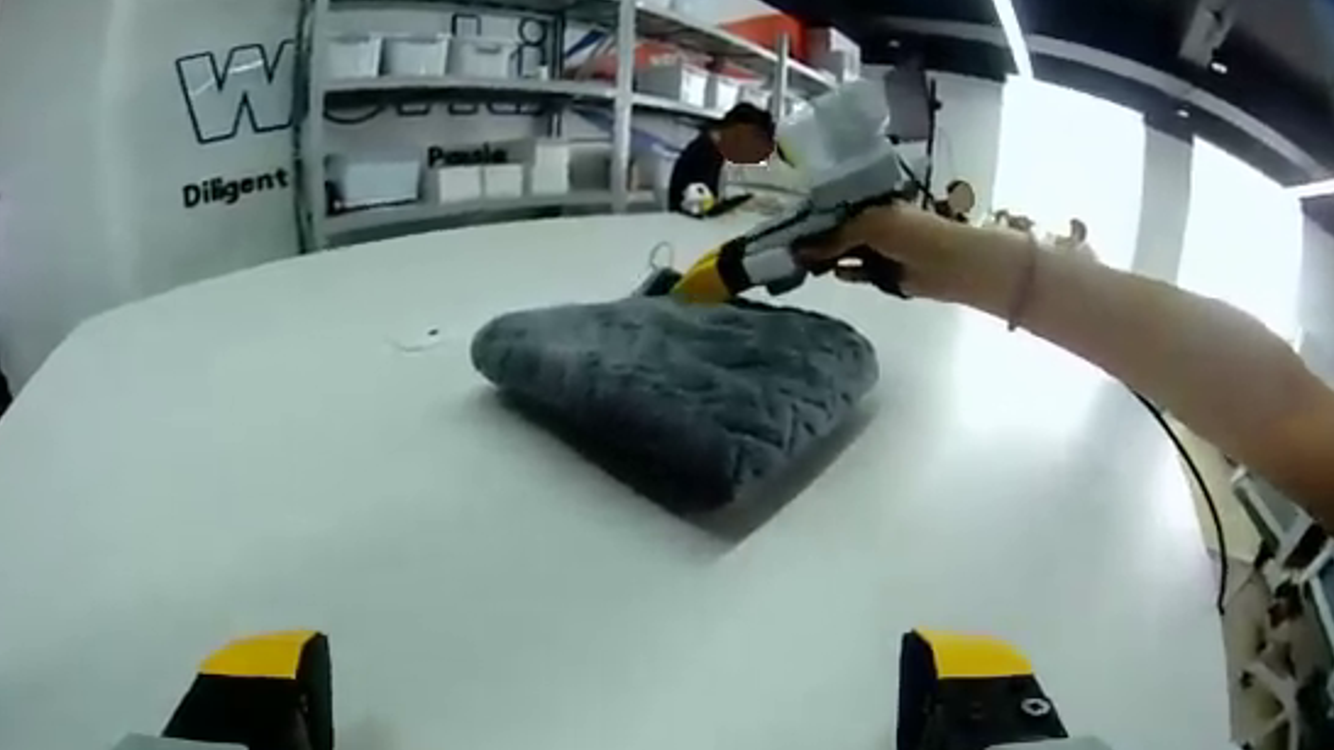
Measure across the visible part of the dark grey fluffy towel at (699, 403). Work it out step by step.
Real size ≈ 19.7 cm
Opposite edges: (514, 403), (858, 403)
Apparent size = 858 - 514 = 344 px
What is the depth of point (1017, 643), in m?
0.143
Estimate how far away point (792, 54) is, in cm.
376.8
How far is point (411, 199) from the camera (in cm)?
208.6
